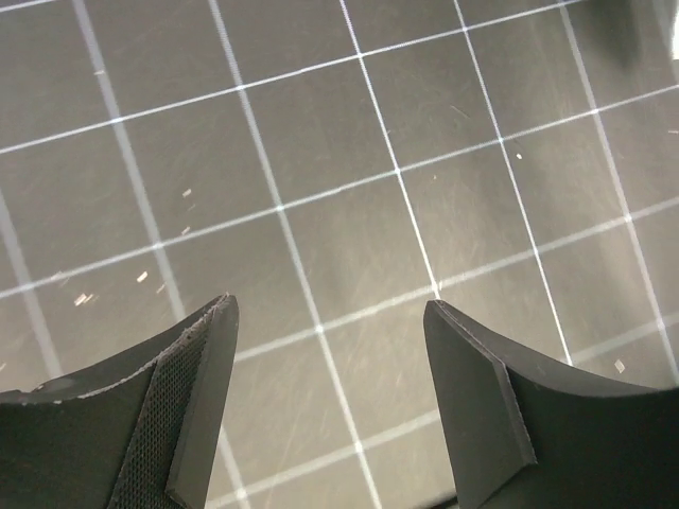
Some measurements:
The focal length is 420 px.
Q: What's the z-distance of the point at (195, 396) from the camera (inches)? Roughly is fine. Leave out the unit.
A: 4
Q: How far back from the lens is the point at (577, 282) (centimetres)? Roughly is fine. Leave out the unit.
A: 39
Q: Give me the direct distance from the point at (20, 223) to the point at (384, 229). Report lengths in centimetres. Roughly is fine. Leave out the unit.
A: 29
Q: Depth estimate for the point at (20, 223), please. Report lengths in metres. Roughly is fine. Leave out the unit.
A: 0.33
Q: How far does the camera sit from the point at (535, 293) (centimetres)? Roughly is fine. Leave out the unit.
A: 39
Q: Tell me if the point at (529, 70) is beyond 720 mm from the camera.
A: nope
